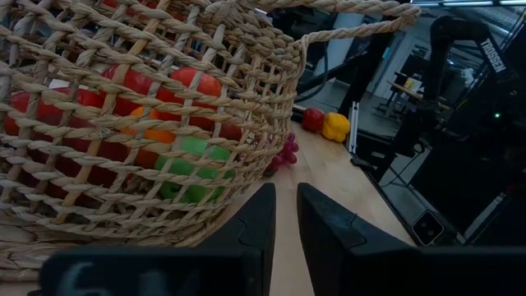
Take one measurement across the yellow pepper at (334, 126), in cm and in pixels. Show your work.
Physical span ~ 7.0 cm
Opposite edges: (323, 123), (348, 131)
Apparent span = sqrt((348 - 323)**2 + (131 - 123)**2) = 26 px
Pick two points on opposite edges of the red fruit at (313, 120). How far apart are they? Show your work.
Physical span ~ 5.8 cm
Opposite edges: (302, 118), (323, 122)
Apparent span = sqrt((323 - 302)**2 + (122 - 118)**2) = 21 px
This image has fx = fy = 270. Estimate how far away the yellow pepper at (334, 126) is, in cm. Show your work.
Depth = focal length * physical span / apparent span = 270 * 7.0 / 26 = 72.7 cm
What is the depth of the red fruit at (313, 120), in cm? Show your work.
Depth = focal length * physical span / apparent span = 270 * 5.8 / 21 = 74.6 cm
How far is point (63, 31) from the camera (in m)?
0.17
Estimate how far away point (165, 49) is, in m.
0.18
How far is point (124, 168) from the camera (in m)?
0.19
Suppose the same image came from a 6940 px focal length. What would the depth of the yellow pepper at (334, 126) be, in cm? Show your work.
Depth = focal length * physical span / apparent span = 6940 * 7.0 / 26 = 1868.5 cm
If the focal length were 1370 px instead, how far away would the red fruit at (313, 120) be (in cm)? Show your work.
Depth = focal length * physical span / apparent span = 1370 * 5.8 / 21 = 378.4 cm
